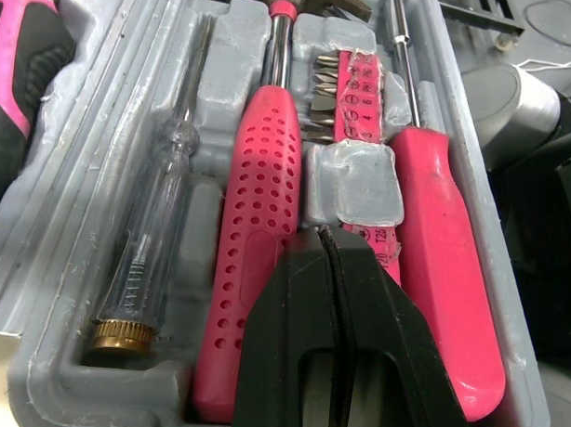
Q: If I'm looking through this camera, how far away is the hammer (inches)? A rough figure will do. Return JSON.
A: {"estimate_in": 4}
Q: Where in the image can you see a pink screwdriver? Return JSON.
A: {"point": [444, 239]}
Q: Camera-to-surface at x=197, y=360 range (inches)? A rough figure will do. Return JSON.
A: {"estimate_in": 3}
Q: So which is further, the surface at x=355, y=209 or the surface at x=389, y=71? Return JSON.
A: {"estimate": "surface at x=389, y=71"}
